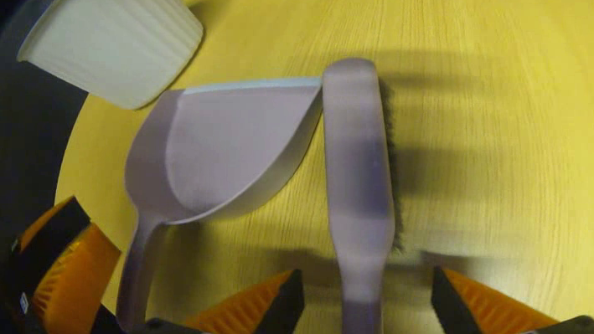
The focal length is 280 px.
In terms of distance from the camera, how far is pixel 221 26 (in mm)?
280

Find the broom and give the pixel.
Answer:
[358, 186]

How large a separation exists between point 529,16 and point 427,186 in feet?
0.769

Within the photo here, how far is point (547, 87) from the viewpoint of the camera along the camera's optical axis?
0.128 meters

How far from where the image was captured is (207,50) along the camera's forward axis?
0.269 metres

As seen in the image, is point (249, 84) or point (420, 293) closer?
point (420, 293)

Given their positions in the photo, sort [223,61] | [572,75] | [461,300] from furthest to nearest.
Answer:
[223,61], [572,75], [461,300]

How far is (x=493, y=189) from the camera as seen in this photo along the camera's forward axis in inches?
5.07

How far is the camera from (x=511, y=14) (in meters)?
0.154

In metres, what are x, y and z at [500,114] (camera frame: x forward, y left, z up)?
(0.139, -0.134, 0.043)

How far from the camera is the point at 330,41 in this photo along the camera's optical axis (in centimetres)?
20.7

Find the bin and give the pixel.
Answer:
(113, 40)

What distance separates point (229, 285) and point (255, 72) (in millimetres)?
197

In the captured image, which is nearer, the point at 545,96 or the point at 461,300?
the point at 461,300

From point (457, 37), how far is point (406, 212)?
6.63 inches

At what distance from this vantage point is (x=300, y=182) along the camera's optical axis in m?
0.176

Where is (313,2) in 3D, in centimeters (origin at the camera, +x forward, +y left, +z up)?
(23.7, -0.5, 19.8)

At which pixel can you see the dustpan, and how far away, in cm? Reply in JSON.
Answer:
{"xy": [219, 148], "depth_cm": 21.2}

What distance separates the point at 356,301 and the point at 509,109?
0.560 ft

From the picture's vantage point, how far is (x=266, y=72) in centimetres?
22.0
